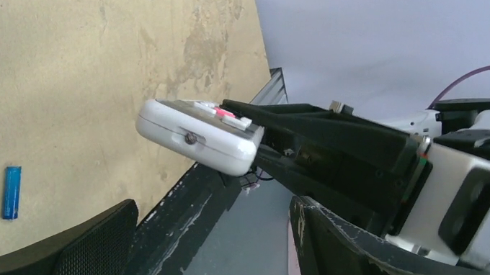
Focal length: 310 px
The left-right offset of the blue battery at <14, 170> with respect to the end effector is 17.1 cm to the left.
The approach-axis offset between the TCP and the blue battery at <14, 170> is 7.4 cm.
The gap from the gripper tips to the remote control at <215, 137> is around 3.7 cm.
